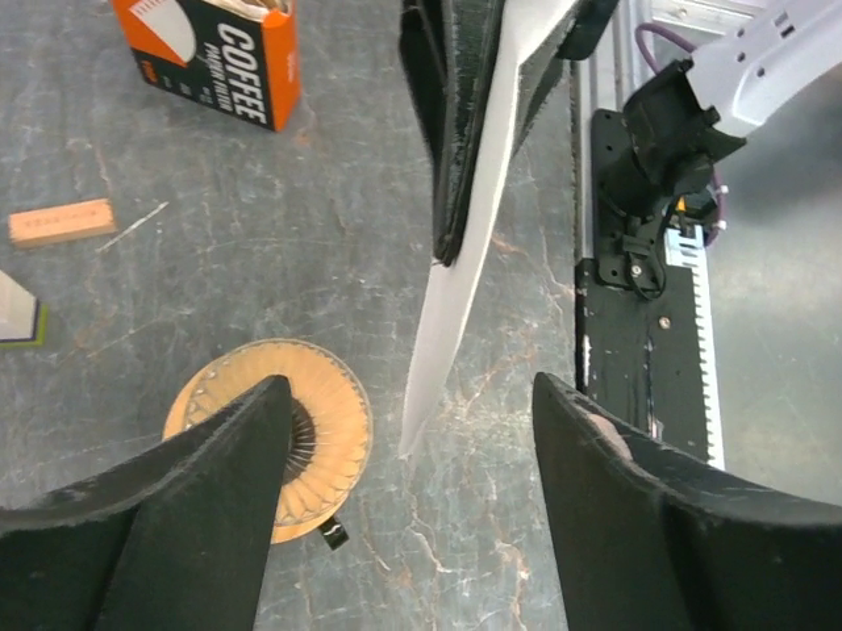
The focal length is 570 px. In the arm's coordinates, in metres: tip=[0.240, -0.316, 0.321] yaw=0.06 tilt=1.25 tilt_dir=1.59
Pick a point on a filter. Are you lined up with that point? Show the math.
Filter: pixel (328, 452)
Where the gripper would land if it went straight down: (362, 486)
Error right in the image ≈ -0.025 m
Error up in the image ≈ 0.013 m
Image right, in the arm's axes = (cos(yaw), sin(yaw)) = (cos(0.06), sin(0.06)) = (0.998, 0.060)
Image up, in the arm's axes = (-sin(yaw), cos(yaw)) = (-0.060, 0.998)
Move = error right * image right + error up * image up = -0.025 * (0.998, 0.060) + 0.013 * (-0.060, 0.998) = (-0.026, 0.011) m
Target = tip + move = (0.240, -0.316) + (-0.026, 0.011) = (0.214, -0.305) m
Distance to move = sqrt((-0.026)^2 + 0.011^2) = 0.028 m
Lined up (within 0.02 m)? 0.028 >= 0.02, so no
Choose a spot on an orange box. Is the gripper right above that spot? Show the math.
Orange box: pixel (216, 49)
Where the gripper would land if it went straight down: (362, 486)
Error right in the image ≈ -0.128 m
Error up in the image ≈ 0.321 m
Image right, in the arm's axes = (cos(yaw), sin(yaw)) = (cos(0.06), sin(0.06)) = (0.998, 0.060)
Image up, in the arm's axes = (-sin(yaw), cos(yaw)) = (-0.060, 0.998)
Move = error right * image right + error up * image up = -0.128 * (0.998, 0.060) + 0.321 * (-0.060, 0.998) = (-0.147, 0.313) m
Target = tip + move = (0.240, -0.316) + (-0.147, 0.313) = (0.093, -0.003) m
Distance to move = sqrt((-0.147)^2 + 0.313^2) = 0.346 m
Lined up (within 0.02 m)? 0.346 >= 0.02, so no
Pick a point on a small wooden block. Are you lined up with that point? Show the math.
Small wooden block: pixel (61, 224)
Where the gripper would land if it went straight down: (362, 486)
Error right in the image ≈ -0.247 m
Error up in the image ≈ 0.197 m
Image right, in the arm's axes = (cos(yaw), sin(yaw)) = (cos(0.06), sin(0.06)) = (0.998, 0.060)
Image up, in the arm's axes = (-sin(yaw), cos(yaw)) = (-0.060, 0.998)
Move = error right * image right + error up * image up = -0.247 * (0.998, 0.060) + 0.197 * (-0.060, 0.998) = (-0.258, 0.182) m
Target = tip + move = (0.240, -0.316) + (-0.258, 0.182) = (-0.018, -0.134) m
Distance to move = sqrt((-0.258)^2 + 0.182^2) = 0.316 m
Lined up (within 0.02 m)? 0.316 >= 0.02, so no
